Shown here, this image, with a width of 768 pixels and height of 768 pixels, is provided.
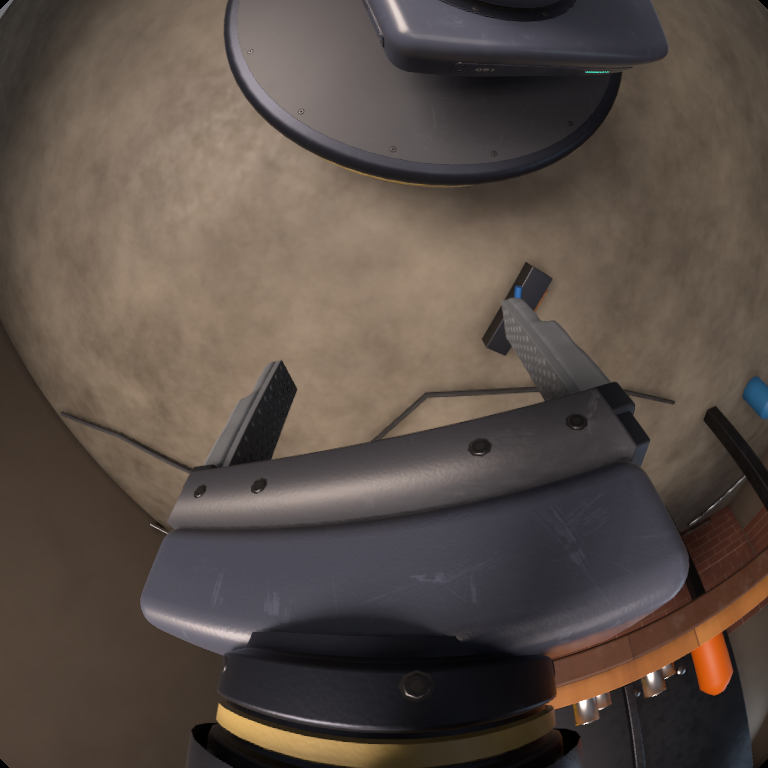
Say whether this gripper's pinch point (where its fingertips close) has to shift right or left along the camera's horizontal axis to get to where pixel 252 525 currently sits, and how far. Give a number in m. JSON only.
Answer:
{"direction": "left", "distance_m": 0.032}

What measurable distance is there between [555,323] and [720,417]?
155.2 centimetres

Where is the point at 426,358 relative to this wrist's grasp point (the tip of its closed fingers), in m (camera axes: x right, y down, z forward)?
(0.103, -0.046, 0.647)

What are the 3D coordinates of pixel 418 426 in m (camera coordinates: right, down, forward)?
(0.101, 0.124, 0.934)

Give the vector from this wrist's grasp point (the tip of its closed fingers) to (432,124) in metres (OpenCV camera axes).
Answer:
(0.056, -0.304, 0.153)

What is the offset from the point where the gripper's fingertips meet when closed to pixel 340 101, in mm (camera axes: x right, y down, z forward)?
(-58, -332, 135)

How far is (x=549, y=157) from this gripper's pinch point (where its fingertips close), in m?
0.397

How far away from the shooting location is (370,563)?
4.6 cm

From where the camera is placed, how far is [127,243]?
0.602 m

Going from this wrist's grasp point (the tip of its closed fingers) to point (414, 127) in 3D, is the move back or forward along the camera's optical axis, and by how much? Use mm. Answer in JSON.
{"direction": "forward", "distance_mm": 156}

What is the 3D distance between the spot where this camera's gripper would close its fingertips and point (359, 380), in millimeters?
692

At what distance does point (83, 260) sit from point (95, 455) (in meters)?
1.041

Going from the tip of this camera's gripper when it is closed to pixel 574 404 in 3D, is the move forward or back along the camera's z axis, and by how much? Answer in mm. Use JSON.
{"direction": "back", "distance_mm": 95}

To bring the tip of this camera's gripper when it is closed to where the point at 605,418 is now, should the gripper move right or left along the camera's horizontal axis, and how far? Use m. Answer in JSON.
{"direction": "right", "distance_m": 0.041}

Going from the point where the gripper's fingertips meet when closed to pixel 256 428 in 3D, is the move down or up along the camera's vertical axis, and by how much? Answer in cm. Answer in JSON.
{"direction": "down", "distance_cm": 3.6}

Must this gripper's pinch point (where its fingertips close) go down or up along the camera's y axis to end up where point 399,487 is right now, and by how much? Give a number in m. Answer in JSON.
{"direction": "down", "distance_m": 0.037}

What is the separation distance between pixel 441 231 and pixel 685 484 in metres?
1.952

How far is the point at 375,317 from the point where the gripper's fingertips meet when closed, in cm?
60.1

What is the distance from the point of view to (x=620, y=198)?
1.737 ft

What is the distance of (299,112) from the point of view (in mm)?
296
